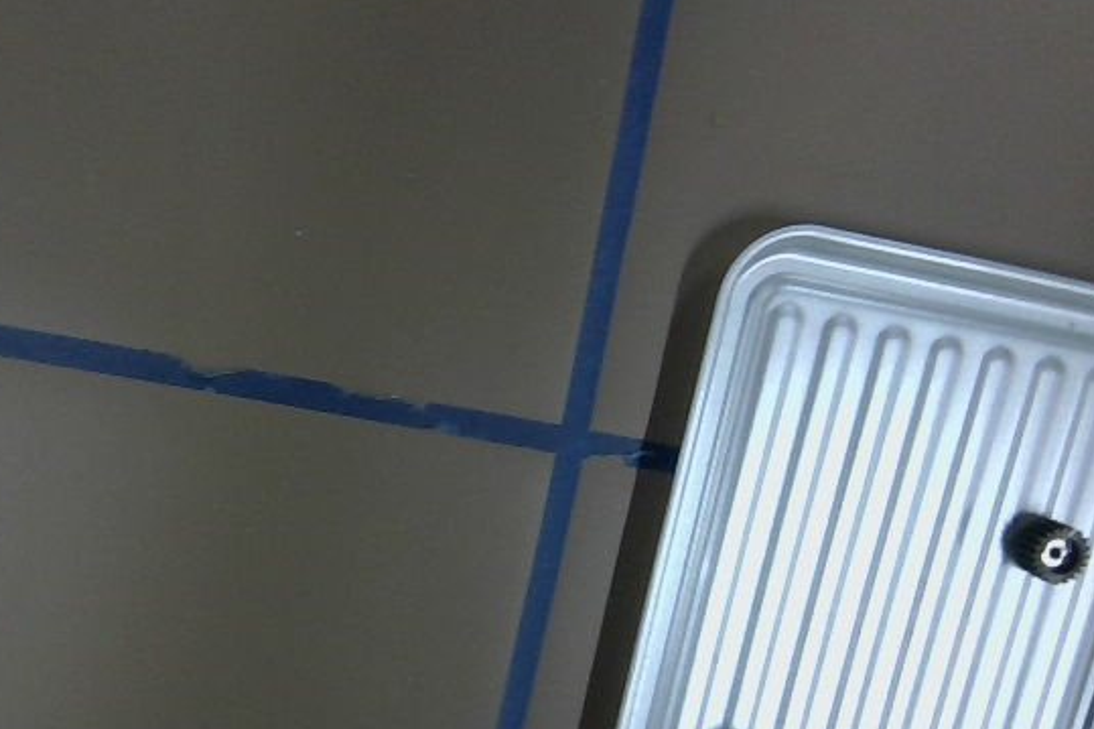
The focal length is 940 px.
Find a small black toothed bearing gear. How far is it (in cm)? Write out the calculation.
Position in the image: (1046, 547)
Edges: (1033, 573), (1058, 522)
Size in the image = √((1058 - 1033)² + (573 - 522)²) = 57 px
Real size ≈ 2.0 cm
Depth = focal length · real size / size in the image = 940 · 2.0 / 57 = 33.0 cm
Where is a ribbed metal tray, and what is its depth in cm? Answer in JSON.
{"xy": [900, 396], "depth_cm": 33.2}
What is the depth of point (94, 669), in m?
0.324
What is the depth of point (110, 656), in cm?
32.4
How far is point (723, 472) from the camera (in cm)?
33.1
